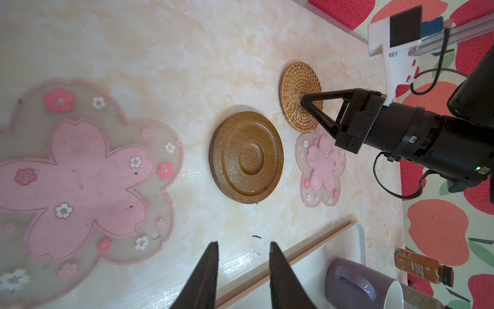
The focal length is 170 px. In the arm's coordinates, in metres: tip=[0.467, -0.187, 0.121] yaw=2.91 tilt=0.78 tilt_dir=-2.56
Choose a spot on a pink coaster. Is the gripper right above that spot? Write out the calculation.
Pink coaster: at (321, 160)
Where the gripper would land: (188, 208)
Offset right in the image ~ 0.241 m
Offset up in the image ~ 0.050 m
Image right, in the arm's axes = (cos(yaw), sin(yaw)) = (cos(2.91), sin(2.91)) = (-0.973, 0.230)
Image up, in the arm's axes = (-sin(yaw), cos(yaw)) = (-0.230, -0.973)
Move = offset right * image right + offset up * image up = 0.241 * (-0.973, 0.230) + 0.050 * (-0.230, -0.973) = (-0.246, 0.007) m
Target = tip + move = (0.467, -0.187) + (-0.246, 0.007) = (0.221, -0.180) m
Length of the move = sqrt((-0.246)**2 + 0.007**2) = 0.246 m
Lined up (within 0.02 m)? 0.246 >= 0.02, so no
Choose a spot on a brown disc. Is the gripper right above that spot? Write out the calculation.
Brown disc: at (246, 148)
Where the gripper would land: (188, 208)
Offset right in the image ~ 0.071 m
Offset up in the image ~ 0.062 m
Image right, in the arm's axes = (cos(yaw), sin(yaw)) = (cos(2.91), sin(2.91)) = (-0.973, 0.230)
Image up, in the arm's axes = (-sin(yaw), cos(yaw)) = (-0.230, -0.973)
Move = offset right * image right + offset up * image up = 0.071 * (-0.973, 0.230) + 0.062 * (-0.230, -0.973) = (-0.083, -0.044) m
Target = tip + move = (0.467, -0.187) + (-0.083, -0.044) = (0.384, -0.231) m
Length of the move = sqrt((-0.083)**2 + (-0.044)**2) = 0.094 m
Lined up (within 0.02 m)? 0.094 >= 0.02, so no
